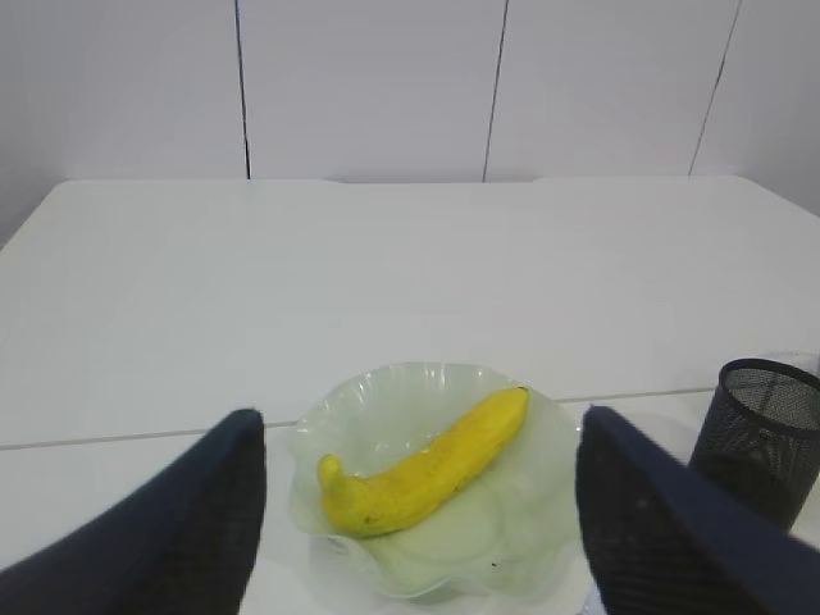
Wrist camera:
Question: In the image seen by the wrist camera, must the arm shift upward or downward to aim at the translucent pale green ruffled plate at pixel x=505, y=537?
Answer: down

Question: In the left-right direction, how far is the translucent pale green ruffled plate at pixel x=505, y=537 from the fingers (inches)?
Answer: 2.4in right

Question: How long is a straight line from the fingertips to the banana at pixel x=386, y=502 (inches)?
Answer: 12.4in

Question: What is the depth gap between the gripper fingertips and the translucent pale green ruffled plate at pixel x=505, y=537, along the approach direction only (inches)?
Answer: 9.9in

